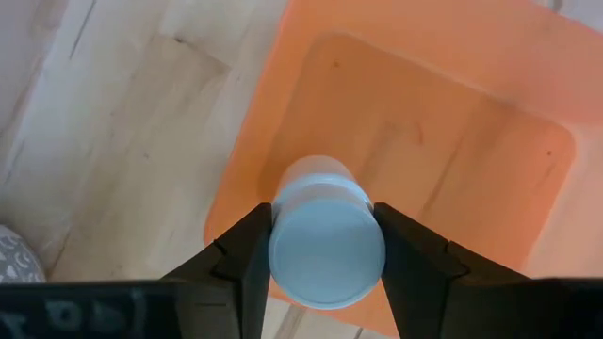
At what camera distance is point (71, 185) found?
167mm

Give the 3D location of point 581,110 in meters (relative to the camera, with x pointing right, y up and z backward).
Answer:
(0.161, 0.033, -0.173)

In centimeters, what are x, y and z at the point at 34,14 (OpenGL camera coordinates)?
(-13.6, 8.0, -15.7)

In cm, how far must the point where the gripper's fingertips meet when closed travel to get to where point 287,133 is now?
7.2

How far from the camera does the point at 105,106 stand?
163 millimetres

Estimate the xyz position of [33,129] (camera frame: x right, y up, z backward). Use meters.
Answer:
(-0.143, 0.021, -0.163)

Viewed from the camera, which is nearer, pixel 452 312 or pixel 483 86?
pixel 452 312

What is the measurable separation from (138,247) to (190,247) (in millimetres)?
30

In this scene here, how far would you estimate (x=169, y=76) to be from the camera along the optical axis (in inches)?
6.40

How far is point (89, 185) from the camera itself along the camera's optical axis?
16.7 cm

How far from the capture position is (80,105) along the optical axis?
0.533 feet

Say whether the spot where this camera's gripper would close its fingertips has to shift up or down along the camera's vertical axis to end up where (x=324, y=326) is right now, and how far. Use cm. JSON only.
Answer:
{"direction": "down", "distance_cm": 7.5}

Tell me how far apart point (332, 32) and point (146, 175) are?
127 millimetres

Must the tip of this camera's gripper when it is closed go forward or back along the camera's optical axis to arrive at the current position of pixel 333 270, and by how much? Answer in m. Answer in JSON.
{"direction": "back", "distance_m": 0.021}

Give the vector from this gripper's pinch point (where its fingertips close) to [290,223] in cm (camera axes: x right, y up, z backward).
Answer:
(-1.3, 0.3, 2.3)

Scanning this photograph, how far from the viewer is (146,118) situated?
0.540 ft

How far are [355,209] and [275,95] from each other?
3.86 inches

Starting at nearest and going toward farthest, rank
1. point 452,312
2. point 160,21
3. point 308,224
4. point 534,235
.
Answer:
point 452,312
point 308,224
point 160,21
point 534,235

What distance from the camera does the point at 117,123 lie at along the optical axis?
164mm

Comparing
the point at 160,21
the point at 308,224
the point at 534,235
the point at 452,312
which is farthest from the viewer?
the point at 534,235

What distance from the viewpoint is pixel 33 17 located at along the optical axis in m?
0.16

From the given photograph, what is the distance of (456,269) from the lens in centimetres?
6.1

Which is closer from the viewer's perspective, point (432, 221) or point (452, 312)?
point (452, 312)

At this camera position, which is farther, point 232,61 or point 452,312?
point 232,61

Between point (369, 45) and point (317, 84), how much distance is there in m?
0.04

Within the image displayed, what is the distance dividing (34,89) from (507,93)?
0.26 m

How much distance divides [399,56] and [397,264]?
12.4cm
